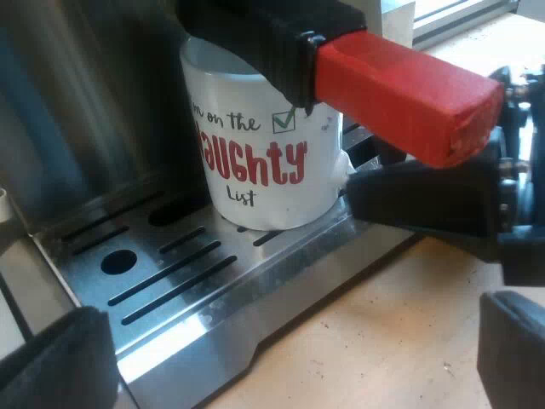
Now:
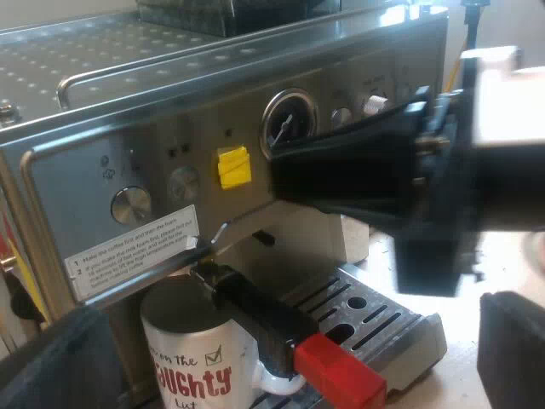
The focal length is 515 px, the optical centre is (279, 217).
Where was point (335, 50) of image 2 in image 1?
out of view
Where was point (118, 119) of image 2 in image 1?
out of view
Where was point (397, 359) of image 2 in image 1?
hidden
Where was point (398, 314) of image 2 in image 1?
hidden
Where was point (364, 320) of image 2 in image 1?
hidden
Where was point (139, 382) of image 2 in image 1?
[100, 194]
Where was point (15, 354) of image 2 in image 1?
on the gripper
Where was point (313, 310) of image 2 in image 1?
hidden
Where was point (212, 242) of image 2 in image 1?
out of view
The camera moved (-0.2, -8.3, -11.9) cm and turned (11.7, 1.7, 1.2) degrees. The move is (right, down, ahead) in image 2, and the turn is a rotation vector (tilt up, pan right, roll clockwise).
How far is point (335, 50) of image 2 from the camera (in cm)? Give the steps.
Same point in image 1: out of view, so can't triangulate
Depth by eye ≈ 29.7 cm
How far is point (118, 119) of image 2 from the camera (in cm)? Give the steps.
Same point in image 1: out of view, so can't triangulate
Depth by eye ≈ 22.6 cm
